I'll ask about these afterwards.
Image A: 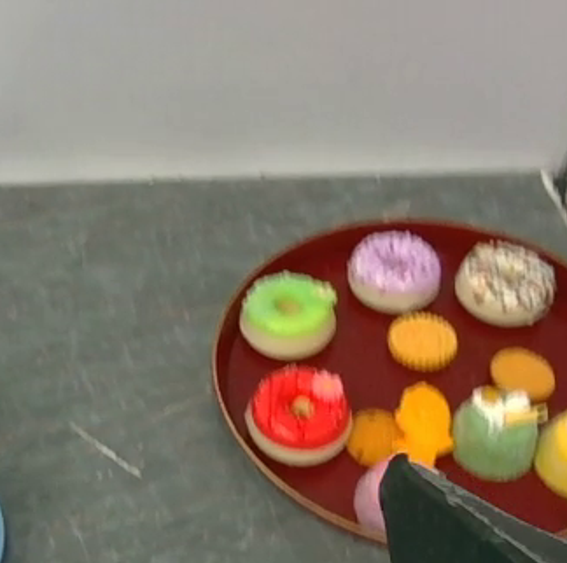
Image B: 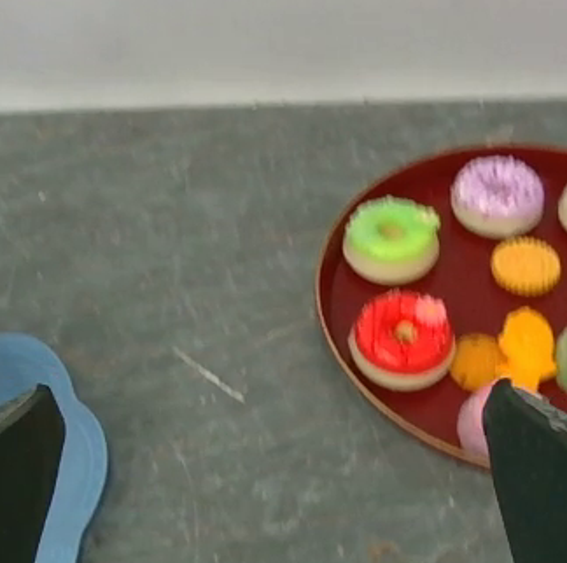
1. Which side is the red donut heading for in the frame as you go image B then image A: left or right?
left
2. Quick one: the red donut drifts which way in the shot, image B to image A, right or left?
left
